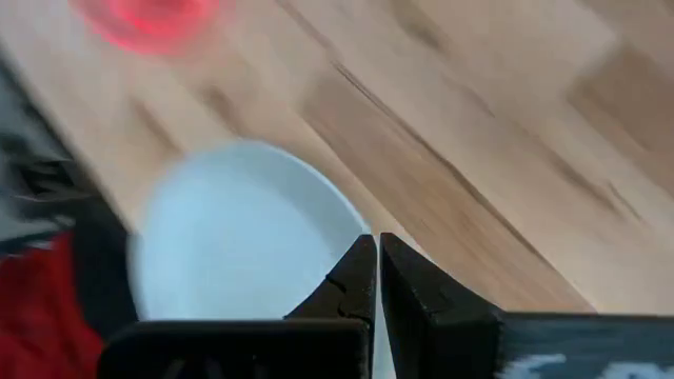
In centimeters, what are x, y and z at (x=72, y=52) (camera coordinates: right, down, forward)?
(-23.4, -11.8, 29.3)

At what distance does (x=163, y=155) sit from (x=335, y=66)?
15.6 centimetres

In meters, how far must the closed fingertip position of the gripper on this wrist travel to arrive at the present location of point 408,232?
0.085

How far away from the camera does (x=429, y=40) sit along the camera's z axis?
0.172m

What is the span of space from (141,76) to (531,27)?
0.865 ft

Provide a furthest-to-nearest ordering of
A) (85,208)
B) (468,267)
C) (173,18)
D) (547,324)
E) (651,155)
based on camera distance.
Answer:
(85,208)
(173,18)
(468,267)
(651,155)
(547,324)

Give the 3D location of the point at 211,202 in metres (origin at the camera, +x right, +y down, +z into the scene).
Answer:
(-0.092, 0.009, 0.237)

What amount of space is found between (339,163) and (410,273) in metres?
0.130

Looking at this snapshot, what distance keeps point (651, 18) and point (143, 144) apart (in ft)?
1.031

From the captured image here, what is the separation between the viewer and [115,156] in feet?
0.941

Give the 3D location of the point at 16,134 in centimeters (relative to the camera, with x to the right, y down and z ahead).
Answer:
(-30.0, -5.0, 31.1)

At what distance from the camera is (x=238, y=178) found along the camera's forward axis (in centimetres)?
22.9

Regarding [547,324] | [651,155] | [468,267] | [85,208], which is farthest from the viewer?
[85,208]

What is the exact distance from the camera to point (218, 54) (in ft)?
0.749

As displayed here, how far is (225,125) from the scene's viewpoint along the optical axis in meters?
0.233

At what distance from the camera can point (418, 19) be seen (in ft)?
0.569

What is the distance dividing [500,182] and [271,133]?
137mm

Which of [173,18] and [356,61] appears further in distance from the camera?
[173,18]

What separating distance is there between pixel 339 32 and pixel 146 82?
0.535 feet

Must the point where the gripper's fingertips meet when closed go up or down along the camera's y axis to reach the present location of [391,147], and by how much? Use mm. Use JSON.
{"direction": "up", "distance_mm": 41}

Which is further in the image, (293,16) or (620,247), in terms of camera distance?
(293,16)

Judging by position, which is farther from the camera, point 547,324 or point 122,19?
point 122,19

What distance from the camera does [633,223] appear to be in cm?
14.8

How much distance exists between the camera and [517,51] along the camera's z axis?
0.516ft

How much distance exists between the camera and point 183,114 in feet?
0.813

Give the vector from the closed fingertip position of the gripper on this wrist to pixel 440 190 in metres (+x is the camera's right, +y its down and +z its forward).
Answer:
(0.040, -0.018, 0.071)

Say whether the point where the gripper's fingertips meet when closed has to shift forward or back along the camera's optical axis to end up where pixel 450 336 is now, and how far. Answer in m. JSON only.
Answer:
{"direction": "back", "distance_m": 0.059}
